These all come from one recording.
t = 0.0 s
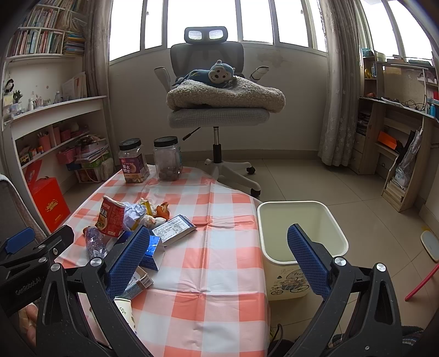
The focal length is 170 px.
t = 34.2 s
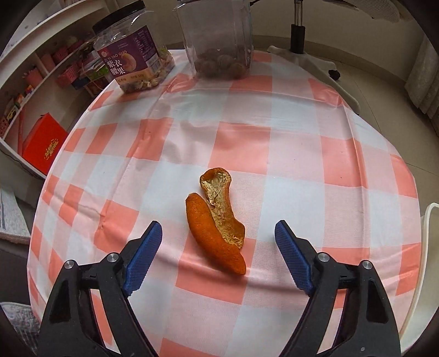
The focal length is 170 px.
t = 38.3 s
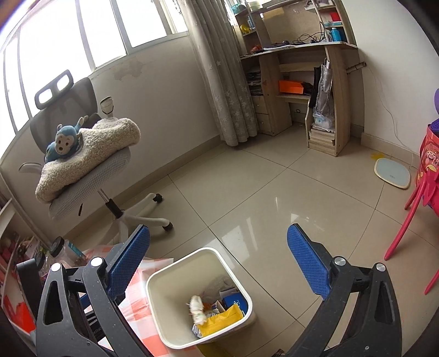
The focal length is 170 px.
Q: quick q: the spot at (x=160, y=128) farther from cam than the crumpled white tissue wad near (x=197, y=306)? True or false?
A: True
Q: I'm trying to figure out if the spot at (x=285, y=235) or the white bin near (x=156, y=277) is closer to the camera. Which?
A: white bin near (x=156, y=277)
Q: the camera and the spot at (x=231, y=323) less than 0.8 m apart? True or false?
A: True
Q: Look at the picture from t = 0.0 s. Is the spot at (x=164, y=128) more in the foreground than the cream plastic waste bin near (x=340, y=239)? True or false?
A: False
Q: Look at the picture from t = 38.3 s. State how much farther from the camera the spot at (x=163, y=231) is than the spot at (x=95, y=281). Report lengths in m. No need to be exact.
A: 0.84
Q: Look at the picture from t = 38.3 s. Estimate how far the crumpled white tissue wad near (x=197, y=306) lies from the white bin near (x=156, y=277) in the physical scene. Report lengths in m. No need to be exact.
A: 0.14
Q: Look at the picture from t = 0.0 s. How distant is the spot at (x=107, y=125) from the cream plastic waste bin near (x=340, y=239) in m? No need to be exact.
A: 1.80
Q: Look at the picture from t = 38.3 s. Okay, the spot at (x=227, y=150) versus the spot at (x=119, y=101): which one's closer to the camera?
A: spot at (x=119, y=101)
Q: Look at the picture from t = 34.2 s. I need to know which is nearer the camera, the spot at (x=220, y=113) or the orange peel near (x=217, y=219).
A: orange peel near (x=217, y=219)
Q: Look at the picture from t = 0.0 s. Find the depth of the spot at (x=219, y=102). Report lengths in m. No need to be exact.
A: 0.68
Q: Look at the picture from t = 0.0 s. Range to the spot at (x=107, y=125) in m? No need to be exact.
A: 1.29
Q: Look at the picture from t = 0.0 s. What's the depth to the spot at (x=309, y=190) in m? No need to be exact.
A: 1.04
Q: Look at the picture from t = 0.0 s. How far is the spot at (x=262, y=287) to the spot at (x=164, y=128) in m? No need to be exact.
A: 1.47
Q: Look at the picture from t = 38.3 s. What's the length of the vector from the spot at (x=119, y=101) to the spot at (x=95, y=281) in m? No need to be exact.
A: 1.35
